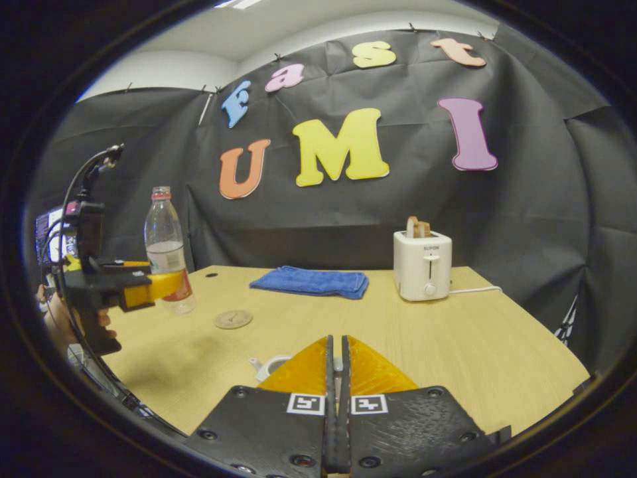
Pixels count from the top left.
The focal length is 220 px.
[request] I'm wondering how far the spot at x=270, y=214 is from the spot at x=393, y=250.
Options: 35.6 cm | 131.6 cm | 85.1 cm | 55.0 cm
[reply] 55.0 cm
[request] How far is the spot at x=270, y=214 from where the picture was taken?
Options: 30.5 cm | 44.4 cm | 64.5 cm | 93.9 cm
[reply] 93.9 cm
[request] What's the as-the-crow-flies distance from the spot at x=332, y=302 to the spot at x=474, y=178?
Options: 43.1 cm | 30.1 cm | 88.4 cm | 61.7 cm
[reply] 61.7 cm
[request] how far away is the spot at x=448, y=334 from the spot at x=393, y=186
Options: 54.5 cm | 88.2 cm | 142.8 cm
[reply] 54.5 cm
